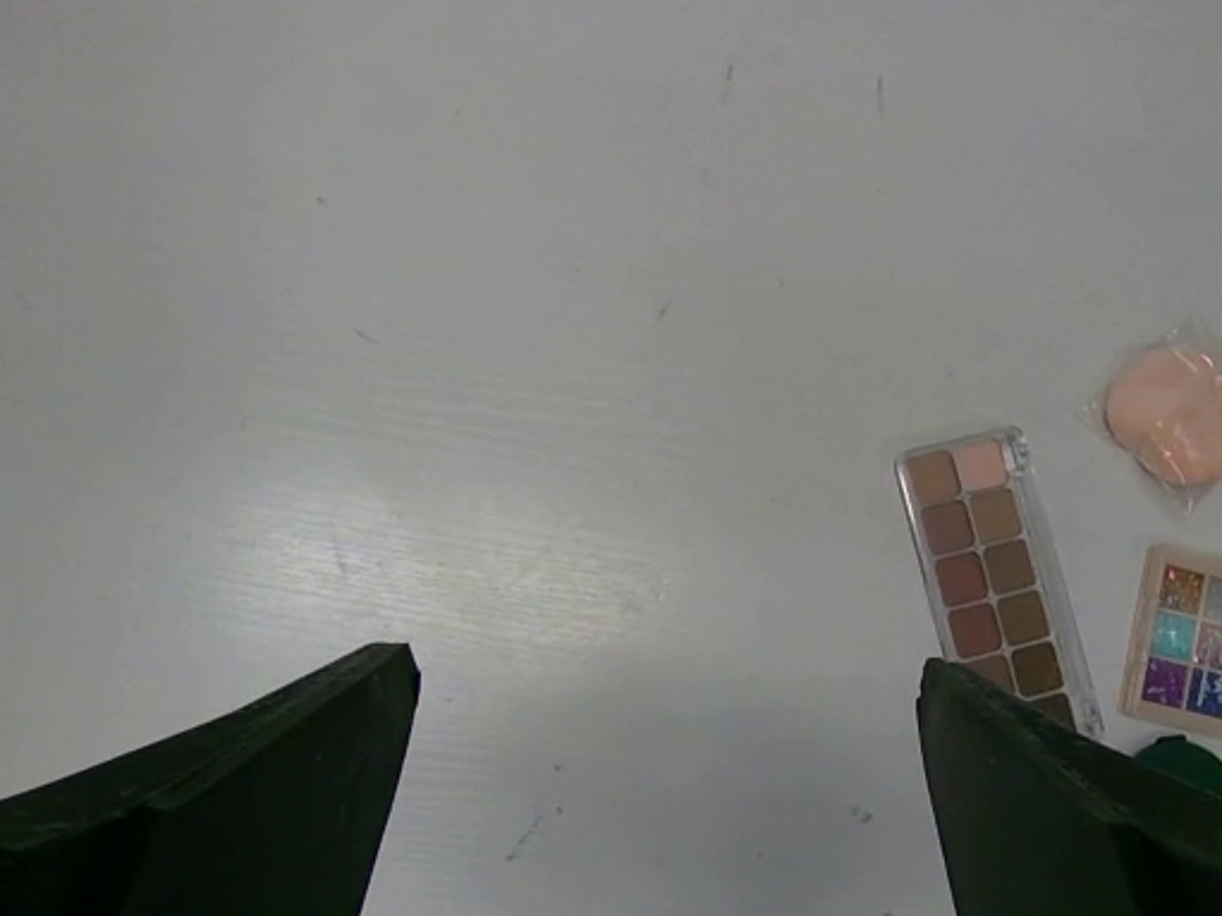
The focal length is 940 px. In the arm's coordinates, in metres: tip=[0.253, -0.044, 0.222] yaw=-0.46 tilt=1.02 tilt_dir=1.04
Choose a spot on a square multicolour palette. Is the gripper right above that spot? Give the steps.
Square multicolour palette: pixel (1220, 625)
Spot straight below the gripper: (623, 684)
Offset right in the picture ~ 0.243 m
Offset up in the picture ~ 0.025 m
Picture right, in the arm's axes = (cos(yaw), sin(yaw)) = (cos(-0.46), sin(-0.46)) = (0.896, -0.444)
Picture up, in the arm's axes = (-sin(yaw), cos(yaw)) = (0.444, 0.896)
Move = offset right * picture right + offset up * picture up = 0.243 * (0.896, -0.444) + 0.025 * (0.444, 0.896) = (0.229, -0.085) m
Goal = tip + move = (0.253, -0.044) + (0.229, -0.085) = (0.482, -0.129) m
Distance to move = sqrt(0.229**2 + (-0.085)**2) = 0.244 m
Lined up (within 0.02 m)? 0.244 >= 0.02, so no
